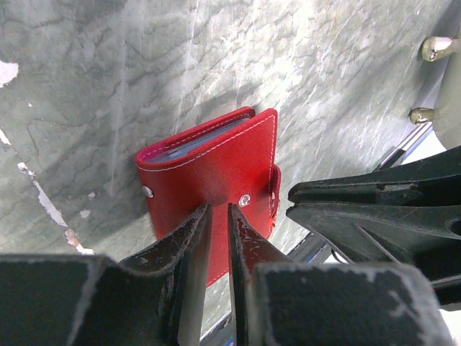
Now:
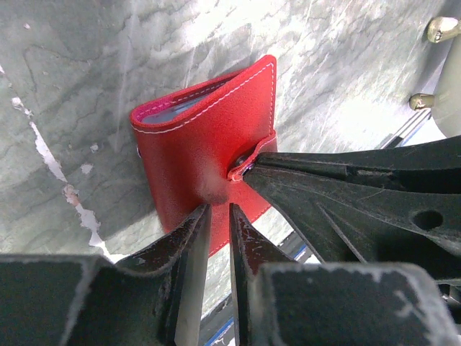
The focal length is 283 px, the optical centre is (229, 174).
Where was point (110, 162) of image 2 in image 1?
[107, 206]
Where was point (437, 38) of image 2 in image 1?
[432, 57]
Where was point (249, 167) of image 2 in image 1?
moved
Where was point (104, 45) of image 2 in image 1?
[97, 110]
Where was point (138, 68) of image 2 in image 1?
[129, 124]
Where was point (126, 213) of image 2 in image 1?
[123, 248]
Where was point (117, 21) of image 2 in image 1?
[108, 89]
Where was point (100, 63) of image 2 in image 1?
[94, 125]
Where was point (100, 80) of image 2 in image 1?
[94, 139]
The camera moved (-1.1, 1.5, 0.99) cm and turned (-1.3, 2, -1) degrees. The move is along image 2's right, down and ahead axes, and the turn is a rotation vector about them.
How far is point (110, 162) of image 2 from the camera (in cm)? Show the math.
Same point in image 1: (107, 206)
Lens distortion: small
With the camera's turn undone = (107, 206) rotated by (1.3, -2, 1) degrees = (95, 198)
Parallax in y = 198 - 162 = 36 px
Pixels from centre = 198 - 174 = 24 px
Depth = (focal length × move down - pixels from centre × move ahead) / parallax = (283 × 1.5 - 24 × 0.99) / 36 = (424.5 - 23.76) / 36 = 400.74 / 36 = 11.1 cm
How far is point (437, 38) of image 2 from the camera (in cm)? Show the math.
Same point in image 1: (432, 57)
Lens distortion: small
With the camera's turn undone = (432, 57) rotated by (1.3, -2, 1) degrees = (421, 56)
Parallax in y = 56 - 38 = 18 px
Pixels from centre = 56 - 174 = -118 px
Depth = (focal length × move down - pixels from centre × move ahead) / parallax = (283 × 1.5 - (-118) × 0.99) / 18 = (424.5 - (-116.82)) / 18 = 541.32 / 18 = 30.1 cm
